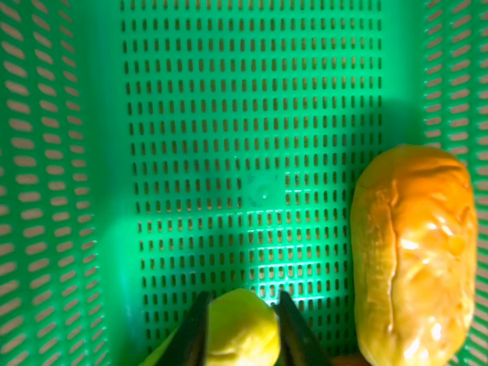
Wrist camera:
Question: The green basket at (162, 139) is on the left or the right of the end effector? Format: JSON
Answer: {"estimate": "left"}

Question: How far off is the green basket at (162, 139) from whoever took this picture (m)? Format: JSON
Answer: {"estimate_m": 0.131}

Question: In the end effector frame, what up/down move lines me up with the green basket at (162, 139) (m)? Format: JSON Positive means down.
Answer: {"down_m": -0.053}

